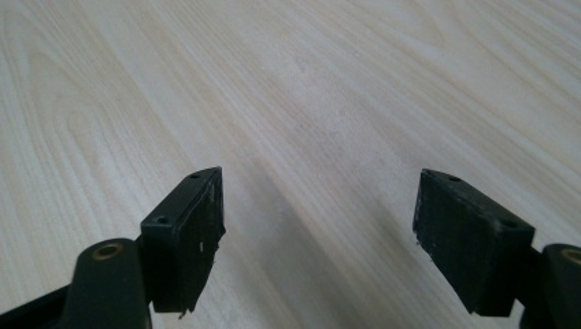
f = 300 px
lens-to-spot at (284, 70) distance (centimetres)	14.8
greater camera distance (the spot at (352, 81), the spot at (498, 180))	spot at (352, 81)
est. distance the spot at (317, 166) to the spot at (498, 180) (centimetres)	7.4
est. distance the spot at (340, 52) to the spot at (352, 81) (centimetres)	1.8
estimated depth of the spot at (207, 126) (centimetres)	14.3
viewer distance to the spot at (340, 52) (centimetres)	14.9
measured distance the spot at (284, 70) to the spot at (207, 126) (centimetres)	4.7
